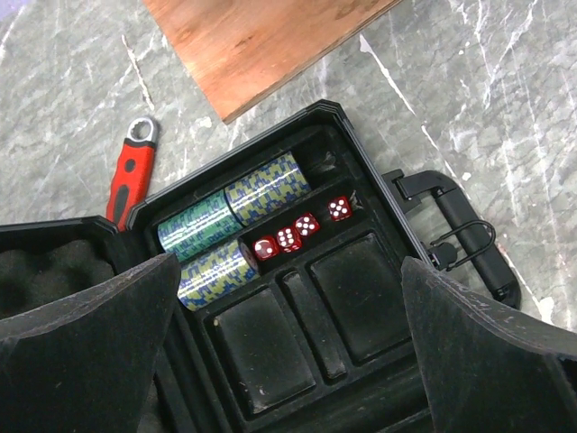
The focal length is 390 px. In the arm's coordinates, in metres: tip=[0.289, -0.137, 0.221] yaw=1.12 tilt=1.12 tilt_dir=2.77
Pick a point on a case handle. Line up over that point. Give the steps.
Case handle: at (471, 229)
Spot straight below the gripper: (332, 289)
Error right in the image ≈ 0.116 m
Error up in the image ≈ 0.049 m
Image right, in the arm's axes = (cos(yaw), sin(yaw)) = (cos(1.12), sin(1.12)) = (0.436, 0.900)
Image up, in the arm's axes = (-sin(yaw), cos(yaw)) = (-0.900, 0.436)
Move = error right * image right + error up * image up = 0.116 * (0.436, 0.900) + 0.049 * (-0.900, 0.436) = (0.006, 0.126) m
Target = tip + move = (0.289, -0.137) + (0.006, 0.126) = (0.295, -0.011) m
Distance to move = sqrt(0.006^2 + 0.126^2) = 0.126 m
Lined up already (within 0.02 m)? 0.126 >= 0.02, so no
